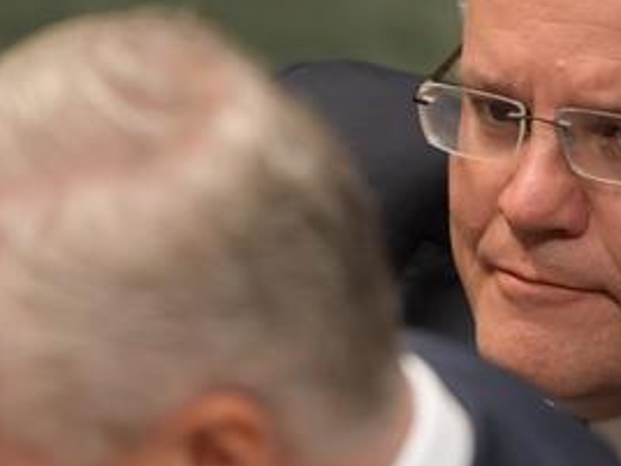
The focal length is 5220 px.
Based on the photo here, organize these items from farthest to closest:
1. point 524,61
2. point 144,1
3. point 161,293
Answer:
point 144,1 → point 524,61 → point 161,293

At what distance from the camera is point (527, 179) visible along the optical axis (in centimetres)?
442

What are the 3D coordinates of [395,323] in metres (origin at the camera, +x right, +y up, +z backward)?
(0.05, -0.05, -3.00)

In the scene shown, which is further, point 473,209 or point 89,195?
point 473,209

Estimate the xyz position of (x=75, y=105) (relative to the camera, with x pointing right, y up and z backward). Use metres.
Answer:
(-0.13, 0.07, -2.80)

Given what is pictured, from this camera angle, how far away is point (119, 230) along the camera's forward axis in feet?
8.94

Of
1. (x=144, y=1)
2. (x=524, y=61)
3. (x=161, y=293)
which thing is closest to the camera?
(x=161, y=293)

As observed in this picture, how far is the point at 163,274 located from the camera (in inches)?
108

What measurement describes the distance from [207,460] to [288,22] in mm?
6129

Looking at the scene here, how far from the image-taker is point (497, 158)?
453 centimetres

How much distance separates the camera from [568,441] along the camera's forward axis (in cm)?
351

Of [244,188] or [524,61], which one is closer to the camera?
[244,188]

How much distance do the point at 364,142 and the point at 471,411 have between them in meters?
1.94

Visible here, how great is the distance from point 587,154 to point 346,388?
61.3 inches

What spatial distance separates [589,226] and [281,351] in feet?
5.47

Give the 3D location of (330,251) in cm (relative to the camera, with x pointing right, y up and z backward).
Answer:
(1, -1, -284)

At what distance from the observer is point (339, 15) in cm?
901

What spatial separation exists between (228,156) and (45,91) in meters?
0.11

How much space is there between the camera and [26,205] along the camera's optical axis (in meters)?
2.76

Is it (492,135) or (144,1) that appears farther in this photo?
(144,1)

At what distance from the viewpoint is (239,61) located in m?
2.92

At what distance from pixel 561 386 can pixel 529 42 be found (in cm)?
31

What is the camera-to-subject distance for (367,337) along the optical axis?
9.57 ft
